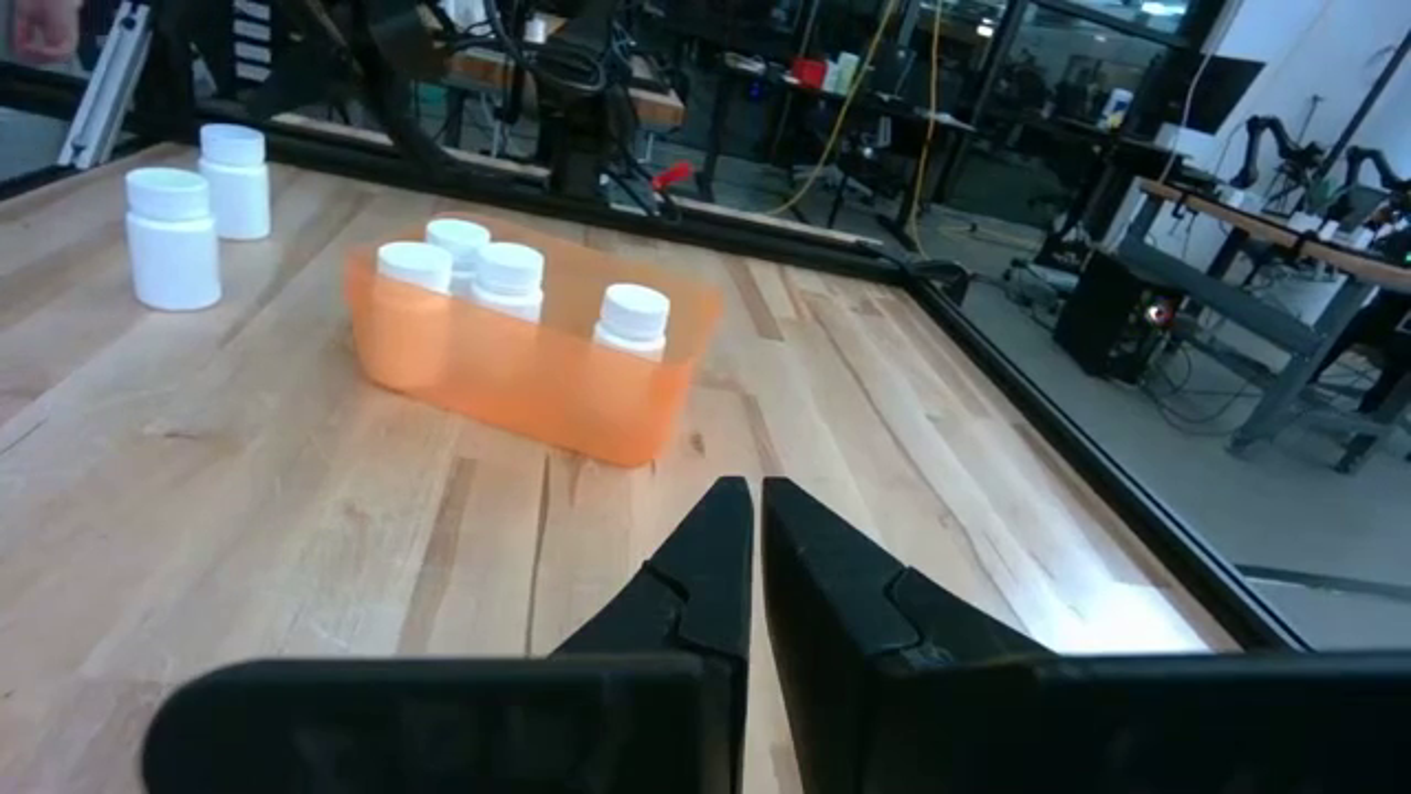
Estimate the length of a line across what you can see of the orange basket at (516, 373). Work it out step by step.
True span ≈ 17.9 cm
Edges: (346, 269), (689, 383)
Span in pixels = √((689 − 346)² + (383 − 269)²) = 361 px
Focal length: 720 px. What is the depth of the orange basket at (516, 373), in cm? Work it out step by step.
Depth = focal length × true span ÷ span in pixels = 720 × 17.9 ÷ 361 = 35.7 cm
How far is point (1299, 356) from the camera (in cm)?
266.1
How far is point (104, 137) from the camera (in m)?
0.554
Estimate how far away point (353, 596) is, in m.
0.264
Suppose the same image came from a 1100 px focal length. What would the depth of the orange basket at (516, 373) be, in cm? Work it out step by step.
Depth = focal length × true span ÷ span in pixels = 1100 × 17.9 ÷ 361 = 54.5 cm
